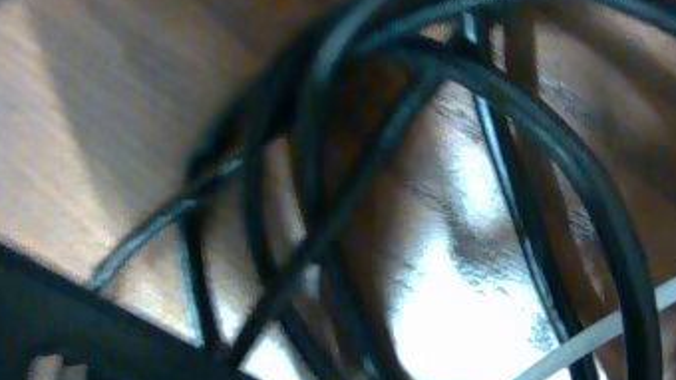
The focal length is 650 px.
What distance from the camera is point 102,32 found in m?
0.146

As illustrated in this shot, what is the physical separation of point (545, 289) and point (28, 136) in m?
0.132

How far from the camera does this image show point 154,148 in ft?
0.482

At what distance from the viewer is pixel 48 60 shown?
0.157 m

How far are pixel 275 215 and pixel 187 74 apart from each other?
34mm

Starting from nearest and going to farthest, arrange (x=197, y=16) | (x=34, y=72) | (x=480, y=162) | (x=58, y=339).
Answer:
(x=58, y=339) → (x=480, y=162) → (x=197, y=16) → (x=34, y=72)

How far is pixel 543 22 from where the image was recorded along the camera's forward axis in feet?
0.326

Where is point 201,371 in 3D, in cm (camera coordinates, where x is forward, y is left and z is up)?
(10.9, 2.3, -3.1)

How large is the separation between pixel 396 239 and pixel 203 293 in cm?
5.3

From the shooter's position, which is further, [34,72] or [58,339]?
[34,72]

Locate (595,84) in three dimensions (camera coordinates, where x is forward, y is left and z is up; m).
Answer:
(0.098, -0.039, 0.016)

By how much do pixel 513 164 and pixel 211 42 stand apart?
6.4 centimetres

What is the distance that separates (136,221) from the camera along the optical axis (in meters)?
0.156

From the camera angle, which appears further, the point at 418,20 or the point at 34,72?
the point at 34,72

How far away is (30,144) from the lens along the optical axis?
0.551ft

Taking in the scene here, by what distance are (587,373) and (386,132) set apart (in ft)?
0.178

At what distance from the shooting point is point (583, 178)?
0.096 m

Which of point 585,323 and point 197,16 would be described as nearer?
point 585,323

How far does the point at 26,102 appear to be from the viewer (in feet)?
0.539

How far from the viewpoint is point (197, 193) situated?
0.468 ft

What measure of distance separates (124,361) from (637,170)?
84mm

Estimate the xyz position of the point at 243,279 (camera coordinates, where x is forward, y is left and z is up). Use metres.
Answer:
(0.144, 0.021, -0.020)

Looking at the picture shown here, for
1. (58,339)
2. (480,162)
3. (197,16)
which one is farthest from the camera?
(197,16)
